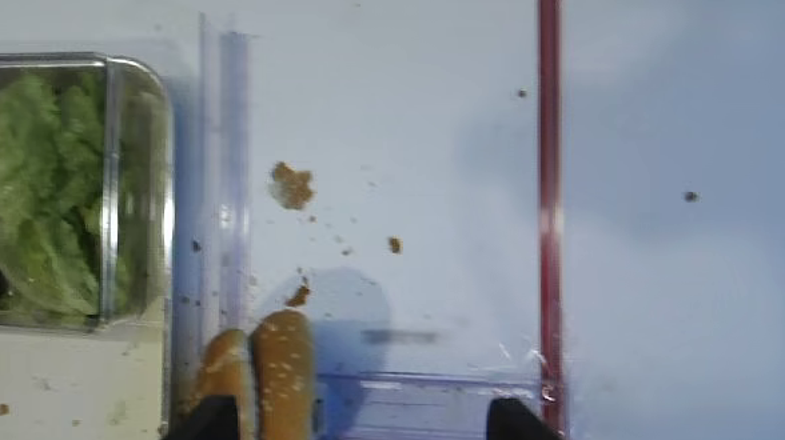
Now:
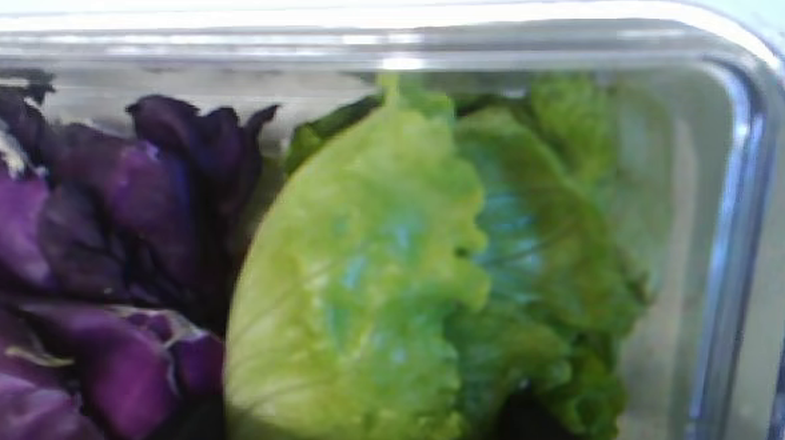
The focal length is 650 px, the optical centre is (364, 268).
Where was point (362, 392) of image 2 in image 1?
[22, 155]
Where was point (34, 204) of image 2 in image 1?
out of view
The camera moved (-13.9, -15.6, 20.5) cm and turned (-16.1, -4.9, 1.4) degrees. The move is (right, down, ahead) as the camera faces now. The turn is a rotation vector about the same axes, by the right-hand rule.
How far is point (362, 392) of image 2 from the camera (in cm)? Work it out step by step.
Match in image 1: (22, 155)
Lens distortion: small
With the camera's turn undone = (22, 155) rotated by (16.1, 4.9, -1.4) degrees = (58, -30)
Parallax in y = -30 − 392 = -422 px
Pixels from centre = -30 − 268 = -298 px
Depth = (focal length × move down − pixels from centre × move ahead) ÷ parallax = (650 × (-15.6) − (-298) × 20.5) ÷ (-422) = (-10140 − (-6109)) ÷ (-422) = -4031 ÷ (-422) = 9.6 cm
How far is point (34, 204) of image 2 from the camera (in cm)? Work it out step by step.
Match in image 1: out of view, so can't triangulate
Depth ≈ 12.3 cm
